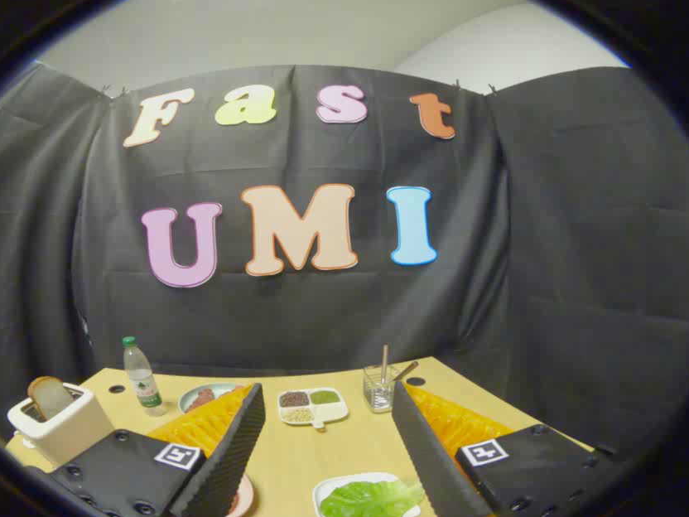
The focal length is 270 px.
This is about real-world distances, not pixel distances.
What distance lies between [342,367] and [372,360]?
110 millimetres

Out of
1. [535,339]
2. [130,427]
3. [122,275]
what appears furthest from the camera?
[535,339]

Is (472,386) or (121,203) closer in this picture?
(472,386)

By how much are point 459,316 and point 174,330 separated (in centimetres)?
104.5

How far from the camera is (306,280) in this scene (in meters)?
0.879

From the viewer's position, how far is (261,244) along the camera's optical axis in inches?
33.33

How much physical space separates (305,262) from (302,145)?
47.2 centimetres

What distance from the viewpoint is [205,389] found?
57.5 centimetres

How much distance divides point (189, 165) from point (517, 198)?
49.35 inches

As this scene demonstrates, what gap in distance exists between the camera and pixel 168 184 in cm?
78.7

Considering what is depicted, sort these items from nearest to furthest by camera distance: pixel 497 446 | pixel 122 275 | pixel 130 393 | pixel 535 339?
pixel 497 446, pixel 130 393, pixel 122 275, pixel 535 339

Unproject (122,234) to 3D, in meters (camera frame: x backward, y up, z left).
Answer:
(-0.736, 0.123, 0.790)

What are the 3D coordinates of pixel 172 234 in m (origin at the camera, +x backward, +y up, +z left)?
(-0.796, 0.108, 0.584)

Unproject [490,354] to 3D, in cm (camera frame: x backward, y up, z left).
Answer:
(-93.0, -43.2, -60.3)

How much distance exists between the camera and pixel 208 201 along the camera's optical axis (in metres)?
0.815

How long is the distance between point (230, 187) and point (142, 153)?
45.3cm

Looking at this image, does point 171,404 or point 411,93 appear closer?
point 171,404

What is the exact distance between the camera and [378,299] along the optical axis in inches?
36.23

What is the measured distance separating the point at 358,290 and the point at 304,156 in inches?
22.13

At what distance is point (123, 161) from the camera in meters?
0.737

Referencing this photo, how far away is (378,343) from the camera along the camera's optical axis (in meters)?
0.908

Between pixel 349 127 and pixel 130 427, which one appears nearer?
pixel 130 427

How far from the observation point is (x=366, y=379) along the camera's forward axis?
23.69 inches
